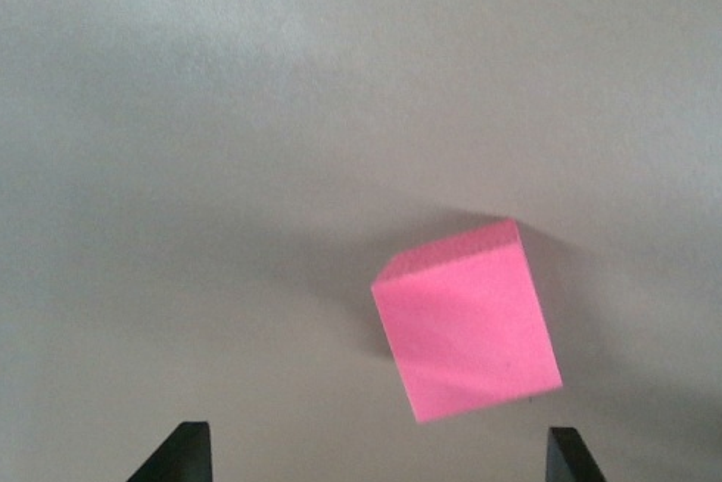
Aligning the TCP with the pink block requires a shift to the right.
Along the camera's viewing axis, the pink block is 218 mm out.
